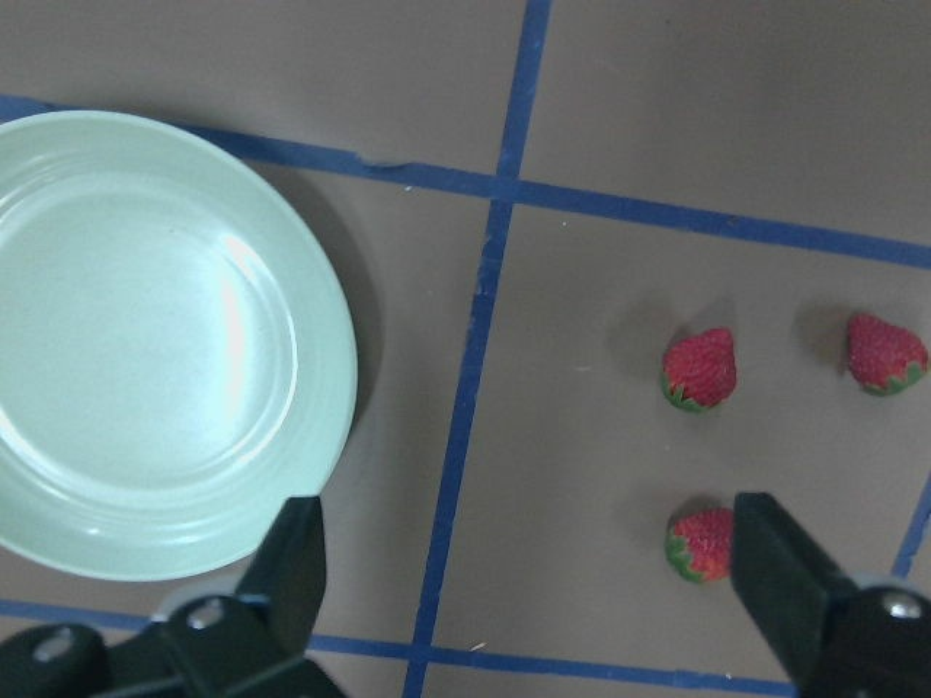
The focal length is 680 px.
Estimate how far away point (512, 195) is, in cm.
28.5
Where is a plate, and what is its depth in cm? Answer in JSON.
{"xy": [179, 342], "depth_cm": 29.2}
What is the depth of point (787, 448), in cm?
32.5
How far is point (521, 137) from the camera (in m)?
0.28
